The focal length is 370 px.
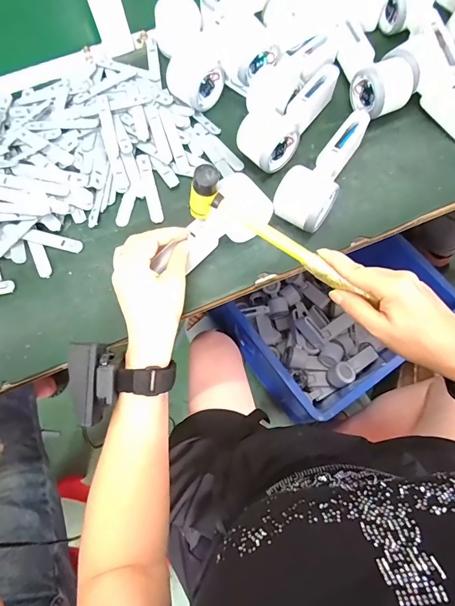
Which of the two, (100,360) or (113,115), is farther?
(113,115)

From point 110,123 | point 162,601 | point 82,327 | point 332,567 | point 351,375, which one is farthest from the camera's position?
point 351,375

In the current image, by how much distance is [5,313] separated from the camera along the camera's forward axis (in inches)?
16.13

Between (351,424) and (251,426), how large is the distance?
1.364 feet

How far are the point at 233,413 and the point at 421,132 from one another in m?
0.471

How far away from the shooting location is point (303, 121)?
1.488 ft

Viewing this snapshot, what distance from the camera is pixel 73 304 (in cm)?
41.2

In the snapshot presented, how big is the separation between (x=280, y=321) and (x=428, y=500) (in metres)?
0.850

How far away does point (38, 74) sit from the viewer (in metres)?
0.535

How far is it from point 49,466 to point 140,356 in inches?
15.46

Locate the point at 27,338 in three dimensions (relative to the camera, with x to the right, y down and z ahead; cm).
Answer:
(-21.5, 3.8, 39.7)

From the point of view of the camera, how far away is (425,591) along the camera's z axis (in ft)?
0.610

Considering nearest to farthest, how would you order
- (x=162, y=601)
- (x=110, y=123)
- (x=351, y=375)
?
(x=162, y=601)
(x=110, y=123)
(x=351, y=375)

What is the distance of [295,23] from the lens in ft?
1.687

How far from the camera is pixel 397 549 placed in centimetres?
21.0

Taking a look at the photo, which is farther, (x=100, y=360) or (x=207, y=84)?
(x=207, y=84)

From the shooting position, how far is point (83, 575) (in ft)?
0.996

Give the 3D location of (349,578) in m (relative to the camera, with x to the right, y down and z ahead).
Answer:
(0.064, 0.145, 0.195)

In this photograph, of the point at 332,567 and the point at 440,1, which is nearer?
the point at 332,567

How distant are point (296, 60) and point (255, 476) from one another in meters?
0.530

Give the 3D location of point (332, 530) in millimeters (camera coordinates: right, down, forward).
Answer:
(63, 137, 223)

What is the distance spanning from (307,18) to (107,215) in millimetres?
397

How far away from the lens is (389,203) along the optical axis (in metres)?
0.446
